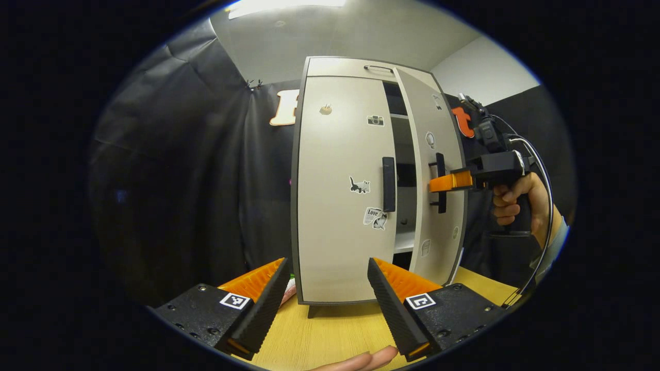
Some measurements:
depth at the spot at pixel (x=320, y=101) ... 16.3 inches
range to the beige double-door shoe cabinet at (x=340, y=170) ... 15.8 inches
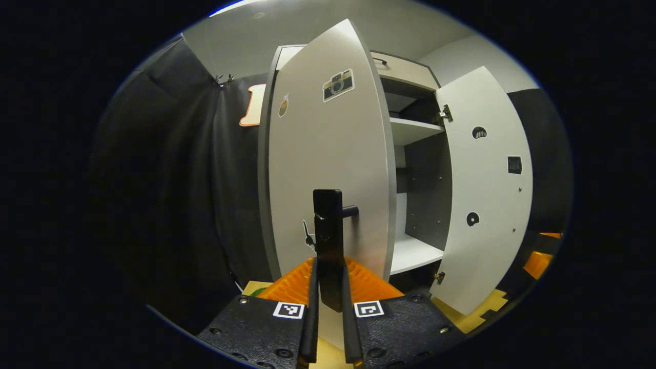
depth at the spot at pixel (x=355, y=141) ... 5.8 inches
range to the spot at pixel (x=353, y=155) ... 5.9 inches
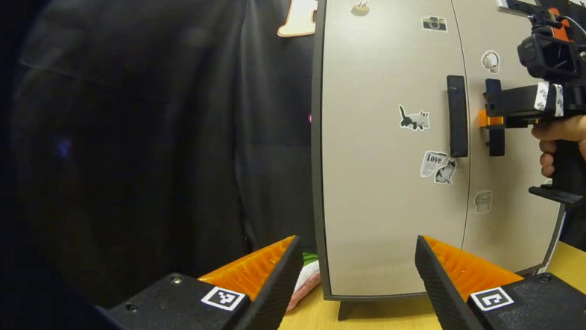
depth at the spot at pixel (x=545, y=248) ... 11.1 inches
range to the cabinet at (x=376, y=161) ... 14.4 inches
